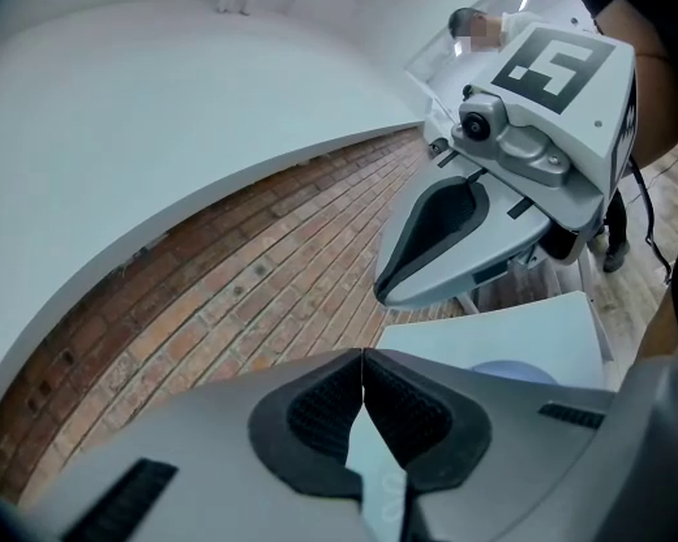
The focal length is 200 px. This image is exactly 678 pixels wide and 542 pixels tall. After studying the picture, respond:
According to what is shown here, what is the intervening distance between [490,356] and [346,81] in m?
1.69

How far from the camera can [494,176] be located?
0.09m

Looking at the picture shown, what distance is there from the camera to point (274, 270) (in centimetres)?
61.1

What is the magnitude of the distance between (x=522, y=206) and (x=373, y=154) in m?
1.33

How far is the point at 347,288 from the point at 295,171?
21.01 inches

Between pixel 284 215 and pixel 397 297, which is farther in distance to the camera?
pixel 284 215

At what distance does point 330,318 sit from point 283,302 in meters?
0.17

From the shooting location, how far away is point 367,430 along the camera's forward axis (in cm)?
43.6

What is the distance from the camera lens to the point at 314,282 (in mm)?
674

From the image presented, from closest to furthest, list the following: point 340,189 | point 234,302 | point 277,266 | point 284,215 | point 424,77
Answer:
point 234,302
point 277,266
point 284,215
point 340,189
point 424,77

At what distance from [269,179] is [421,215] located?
2.372 ft

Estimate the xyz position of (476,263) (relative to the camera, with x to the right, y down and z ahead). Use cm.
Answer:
(6.6, -0.2, 8.1)

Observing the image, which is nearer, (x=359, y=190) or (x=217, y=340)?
(x=217, y=340)

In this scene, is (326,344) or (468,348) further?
(326,344)

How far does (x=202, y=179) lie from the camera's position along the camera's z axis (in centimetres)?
41.9

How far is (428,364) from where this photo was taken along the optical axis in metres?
0.08

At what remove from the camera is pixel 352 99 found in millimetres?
972

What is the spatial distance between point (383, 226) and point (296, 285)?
0.58m

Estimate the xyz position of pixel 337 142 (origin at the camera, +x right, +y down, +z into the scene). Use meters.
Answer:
(-0.020, -0.606, 0.820)

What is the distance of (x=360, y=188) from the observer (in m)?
0.97

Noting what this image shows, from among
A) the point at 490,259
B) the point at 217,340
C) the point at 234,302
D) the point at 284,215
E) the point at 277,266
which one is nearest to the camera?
the point at 490,259

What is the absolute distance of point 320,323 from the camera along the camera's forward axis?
0.64 metres

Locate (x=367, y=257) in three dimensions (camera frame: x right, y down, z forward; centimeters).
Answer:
(12.1, -5.9, 84.5)
